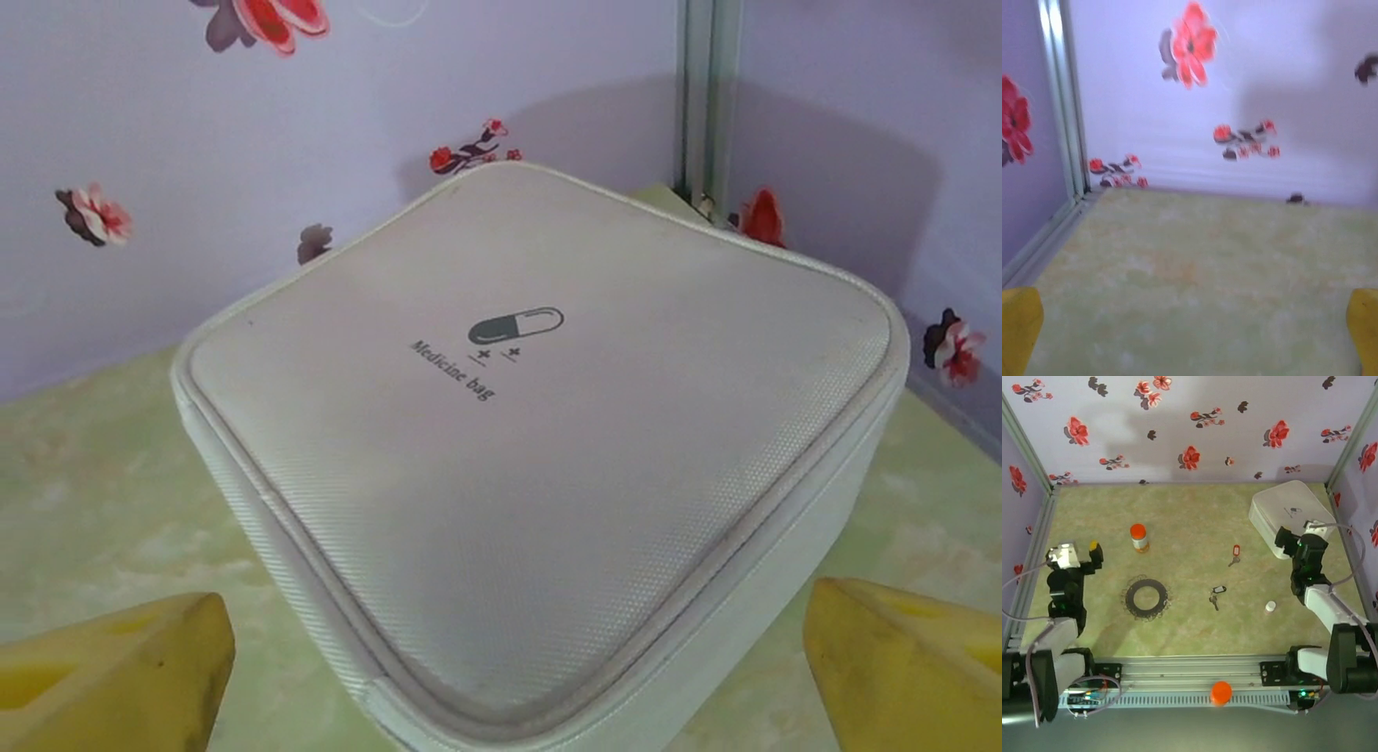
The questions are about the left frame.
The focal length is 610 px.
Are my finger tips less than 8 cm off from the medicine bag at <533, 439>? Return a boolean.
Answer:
False
